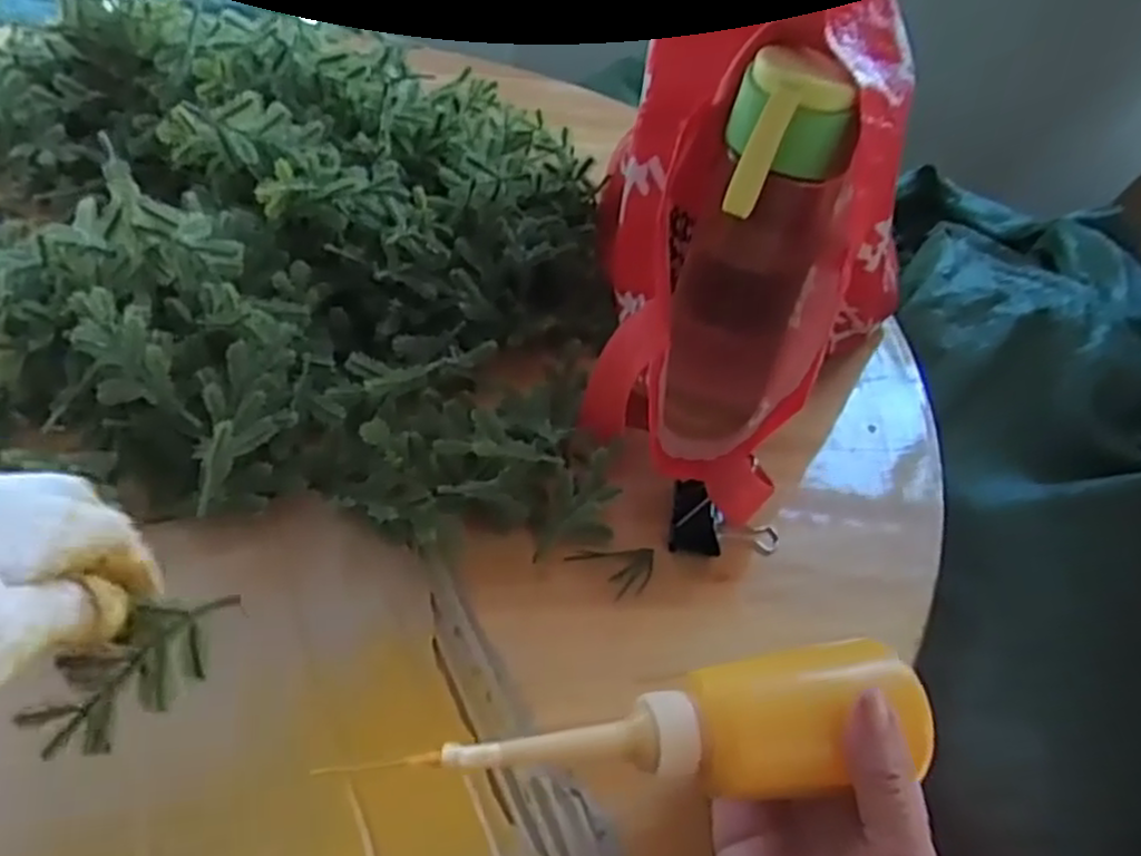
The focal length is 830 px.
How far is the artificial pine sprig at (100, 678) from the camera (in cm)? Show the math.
Opposite edges: (42, 750), (239, 605)
Actual span ~ 8.6 cm
Apparent span = sqrt((239 - 42)**2 + (750 - 605)**2) = 245 px
Distance from the camera = focal length * actual span / apparent span = 830 * 8.6 / 245 = 29.1 cm
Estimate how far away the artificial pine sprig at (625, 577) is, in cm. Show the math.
Opposite edges: (563, 559), (654, 556)
Actual span ~ 4.9 cm
Apparent span = sqrt((654 - 563)**2 + (559 - 556)**2) = 91 px
Distance from the camera = focal length * actual span / apparent span = 830 * 4.9 / 91 = 44.7 cm
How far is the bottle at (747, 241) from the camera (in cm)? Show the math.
Opposite edges: (780, 45), (726, 453)
Actual span ~ 23.1 cm
Apparent span = sqrt((780 - 726)**2 + (453 - 45)**2) = 412 px
Distance from the camera = focal length * actual span / apparent span = 830 * 23.1 / 412 = 46.5 cm
